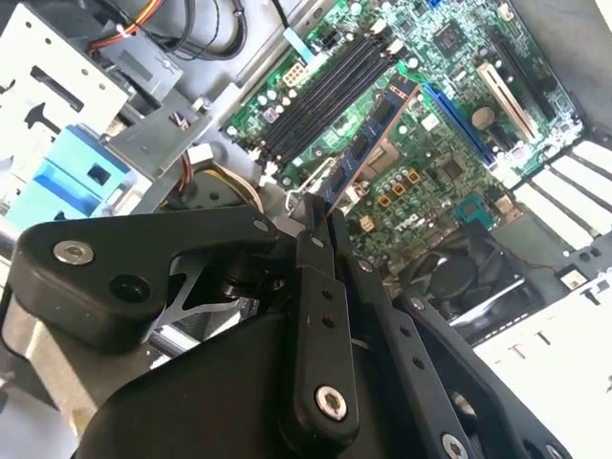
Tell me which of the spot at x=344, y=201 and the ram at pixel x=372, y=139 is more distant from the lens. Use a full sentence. Of the spot at x=344, y=201 and the ram at pixel x=372, y=139, the one with the larger depth is the spot at x=344, y=201.
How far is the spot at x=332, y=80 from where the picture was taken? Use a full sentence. In this image, the depth of the spot at x=332, y=80 is roughly 32.8 cm.
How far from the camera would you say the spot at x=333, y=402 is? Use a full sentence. From where the picture was taken, the spot at x=333, y=402 is about 6.3 cm away.
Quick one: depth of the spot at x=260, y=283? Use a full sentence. In camera coordinates, the spot at x=260, y=283 has a depth of 11.1 cm.
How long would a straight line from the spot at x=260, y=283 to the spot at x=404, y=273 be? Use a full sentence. The direct distance between the spot at x=260, y=283 and the spot at x=404, y=273 works out to 28.0 cm.
